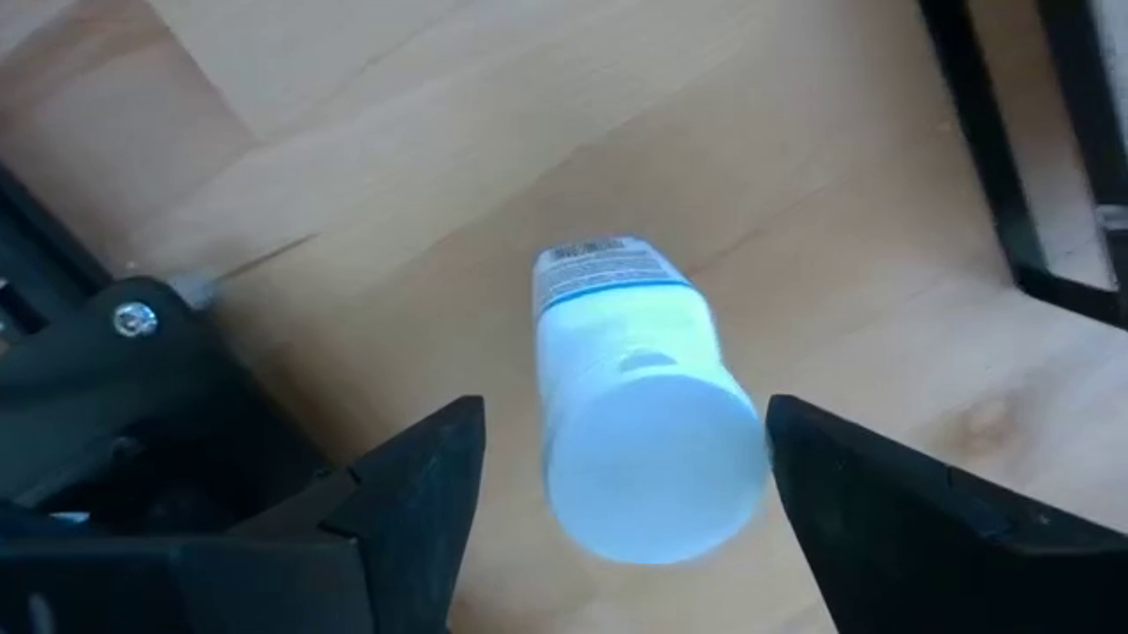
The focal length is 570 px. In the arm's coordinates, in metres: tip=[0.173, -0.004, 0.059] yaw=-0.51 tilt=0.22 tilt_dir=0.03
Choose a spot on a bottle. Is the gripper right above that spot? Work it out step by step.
Bottle: at (656, 448)
Going straight down, the gripper lands at: (621, 422)
Gap right in the picture ≈ 0.001 m
Gap up in the picture ≈ 0.002 m
Picture right, in the arm's axes = (cos(yaw), sin(yaw)) = (cos(-0.51), sin(-0.51)) = (0.873, -0.488)
Picture up, in the arm's axes = (-sin(yaw), cos(yaw)) = (0.488, 0.873)
Move = gap right × picture right + gap up × picture up = 0.001 × (0.873, -0.488) + 0.002 × (0.488, 0.873) = (0.002, 0.001) m
Goal = tip + move = (0.173, -0.004) + (0.002, 0.001) = (0.175, -0.003) m
Length of the move = √(0.002² + 0.001²) = 0.002 m
Lined up (within 0.02 m)? 0.002 < 0.02, so yes
